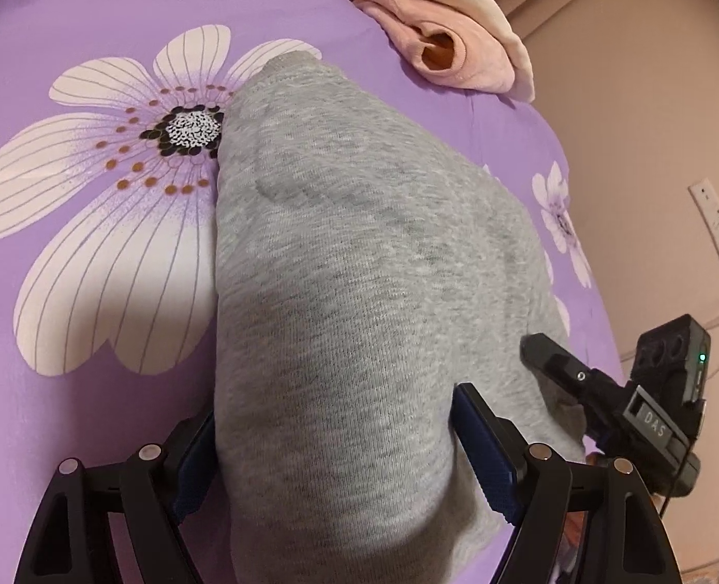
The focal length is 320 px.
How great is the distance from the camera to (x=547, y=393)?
15.9 cm

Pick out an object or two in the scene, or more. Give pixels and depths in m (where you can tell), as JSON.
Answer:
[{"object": "grey fleece garment", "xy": [360, 258], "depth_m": 0.090}, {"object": "purple flowered bedspread", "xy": [66, 26]}]

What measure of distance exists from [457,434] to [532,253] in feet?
0.428

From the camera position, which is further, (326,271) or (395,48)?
(395,48)

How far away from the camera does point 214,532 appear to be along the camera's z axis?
0.270 feet

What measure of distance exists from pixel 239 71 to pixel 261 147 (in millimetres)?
134

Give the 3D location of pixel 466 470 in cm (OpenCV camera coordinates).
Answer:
(3.7, 6.1, 9.4)

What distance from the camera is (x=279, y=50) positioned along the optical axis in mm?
193

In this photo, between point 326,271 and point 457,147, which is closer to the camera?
point 326,271

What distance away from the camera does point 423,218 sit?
10.4cm

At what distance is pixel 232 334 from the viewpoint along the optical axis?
0.295ft

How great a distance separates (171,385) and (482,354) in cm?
12.4

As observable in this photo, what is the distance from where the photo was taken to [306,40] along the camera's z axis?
0.206 m

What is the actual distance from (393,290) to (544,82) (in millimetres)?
1357

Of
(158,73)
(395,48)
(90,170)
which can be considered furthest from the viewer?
(395,48)

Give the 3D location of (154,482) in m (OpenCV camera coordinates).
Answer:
(-0.051, 0.047, 0.056)

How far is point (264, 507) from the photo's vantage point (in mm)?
67

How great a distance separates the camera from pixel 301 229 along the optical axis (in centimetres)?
9.4
